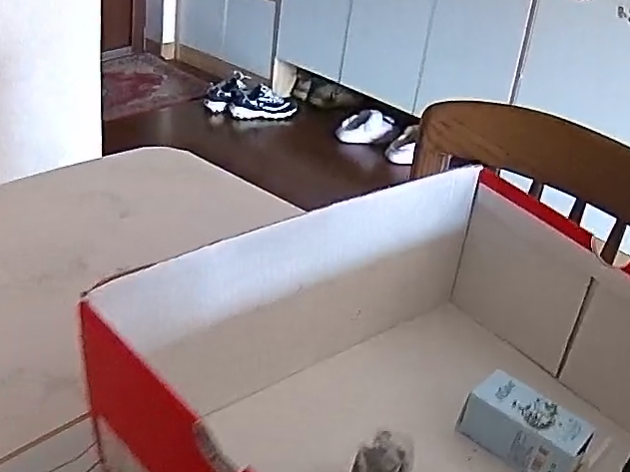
- If you covered the half of the photo that does show the light blue carton seen at x=530, y=427, which half would stay visible, left or right?
- Left
- Because of the light blue carton seen at x=530, y=427, which side of the frame is the safe lane, left or right?
- Left
